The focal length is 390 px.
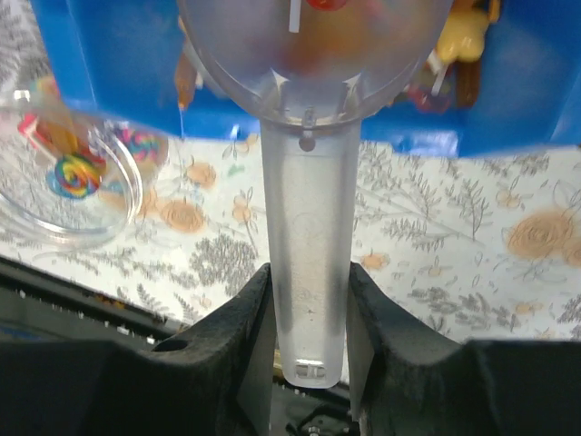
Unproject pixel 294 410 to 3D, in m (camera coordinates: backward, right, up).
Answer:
(-0.433, 0.005, -0.214)

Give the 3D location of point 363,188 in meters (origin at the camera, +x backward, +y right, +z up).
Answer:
(-0.256, 0.048, 0.019)

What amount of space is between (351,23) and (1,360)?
0.236 feet

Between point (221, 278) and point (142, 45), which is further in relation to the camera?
point (221, 278)

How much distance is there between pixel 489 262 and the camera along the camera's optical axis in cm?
28.5

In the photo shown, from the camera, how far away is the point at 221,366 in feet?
0.188

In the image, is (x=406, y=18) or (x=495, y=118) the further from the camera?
(x=495, y=118)

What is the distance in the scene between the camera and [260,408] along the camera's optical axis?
0.302 ft

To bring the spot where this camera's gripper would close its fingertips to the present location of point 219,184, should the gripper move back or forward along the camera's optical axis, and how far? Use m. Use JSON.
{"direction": "forward", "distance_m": 0.116}

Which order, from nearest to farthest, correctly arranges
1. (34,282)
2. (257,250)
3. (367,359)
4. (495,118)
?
1. (367,359)
2. (495,118)
3. (257,250)
4. (34,282)

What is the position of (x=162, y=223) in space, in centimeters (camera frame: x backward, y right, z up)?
(-28.9, -9.2, -0.4)

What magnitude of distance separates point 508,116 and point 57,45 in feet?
0.464

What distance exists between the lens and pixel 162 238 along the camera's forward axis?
0.977ft

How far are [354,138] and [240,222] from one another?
200 mm

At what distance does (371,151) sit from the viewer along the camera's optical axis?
0.240m

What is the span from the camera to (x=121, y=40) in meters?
0.123

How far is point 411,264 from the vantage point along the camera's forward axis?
0.293m

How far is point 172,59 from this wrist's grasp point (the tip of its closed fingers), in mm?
100

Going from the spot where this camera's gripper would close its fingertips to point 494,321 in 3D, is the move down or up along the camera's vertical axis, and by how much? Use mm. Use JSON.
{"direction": "down", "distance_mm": 68}

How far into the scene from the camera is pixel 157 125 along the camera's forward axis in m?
0.157

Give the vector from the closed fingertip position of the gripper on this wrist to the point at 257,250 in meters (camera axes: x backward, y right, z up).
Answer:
(-0.147, -0.032, -0.004)

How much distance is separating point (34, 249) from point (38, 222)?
3.2 cm

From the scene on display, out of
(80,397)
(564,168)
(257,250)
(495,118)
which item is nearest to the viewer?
(80,397)

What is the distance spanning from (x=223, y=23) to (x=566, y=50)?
0.093 m

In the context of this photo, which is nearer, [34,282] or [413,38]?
[413,38]

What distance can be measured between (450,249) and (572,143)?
180 millimetres

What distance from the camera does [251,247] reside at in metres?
0.295
